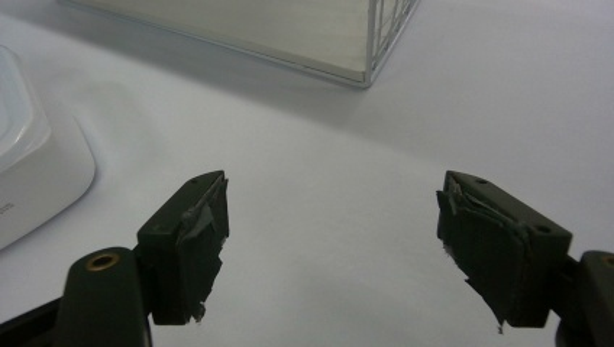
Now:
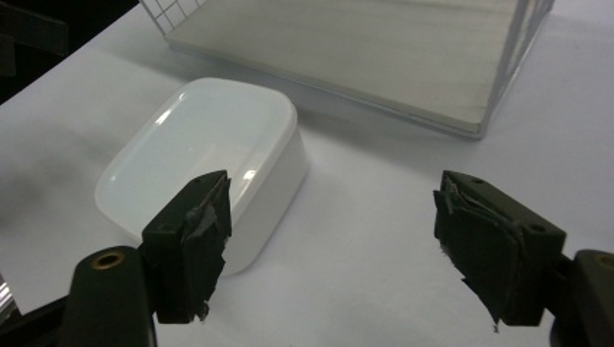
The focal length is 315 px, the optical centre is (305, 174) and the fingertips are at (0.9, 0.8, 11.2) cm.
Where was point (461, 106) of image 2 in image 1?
[349, 56]
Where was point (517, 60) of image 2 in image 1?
[399, 17]
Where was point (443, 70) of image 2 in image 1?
[336, 24]
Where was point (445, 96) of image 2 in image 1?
[336, 48]
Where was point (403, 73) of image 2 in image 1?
[298, 27]
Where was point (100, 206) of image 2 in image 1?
out of view
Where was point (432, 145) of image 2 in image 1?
[324, 96]
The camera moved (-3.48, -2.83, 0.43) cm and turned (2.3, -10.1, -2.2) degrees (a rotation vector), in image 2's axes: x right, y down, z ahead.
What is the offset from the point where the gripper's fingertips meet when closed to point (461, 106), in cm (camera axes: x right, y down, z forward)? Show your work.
In image 1: (349, 56)
Lens distortion: small
Corrected for the turn = (349, 56) rotated by (-2.3, 10.1, 2.2) degrees = (411, 68)
Disparity in x = 411 - 461 = -50 px
Pixels from centre = 411 - 305 = 106 px
Depth = (focal length * move right - pixels from centre * move ahead) / disparity = (315 * (-3.48) - 106 * 0.43) / (-50) = (-1096.2 - 45.58) / (-50) = -1141.78 / (-50) = 22.8 cm
Right of the camera = (x - centre x) * depth / focal length = (461 - 305) * 22.8 / 315 = 11.3 cm
Down from the camera = (y - centre y) * depth / focal length = (106 - 174) * 22.8 / 315 = -4.9 cm
From the fingertips = (right, down, depth) - fingertips = (11.3, -4.9, 22.8) - (0.9, 0.8, 11.2) = (10.4, -5.7, 11.6) cm
Would closing now pinch that exact spot? no
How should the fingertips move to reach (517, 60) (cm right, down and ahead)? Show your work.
In image 1: (399, 17)
Lens distortion: small
Corrected for the turn = (399, 17) rotated by (-2.3, 10.1, 2.2) degrees = (467, 27)
Disparity in x = 467 - 517 = -50 px
Pixels from centre = 467 - 305 = 162 px
Depth = (focal length * move right - pixels from centre * move ahead) / disparity = (315 * (-3.48) - 162 * 0.43) / (-50) = (-1096.2 - 69.66) / (-50) = -1165.86 / (-50) = 23.3 cm
Right of the camera: about 15.8 cm
Down from the camera: about -8.6 cm
From the fingertips = (right, down, depth) - fingertips = (15.8, -8.6, 23.3) - (0.9, 0.8, 11.2) = (14.9, -9.4, 12.1) cm
Would closing now pinch that exact spot? no
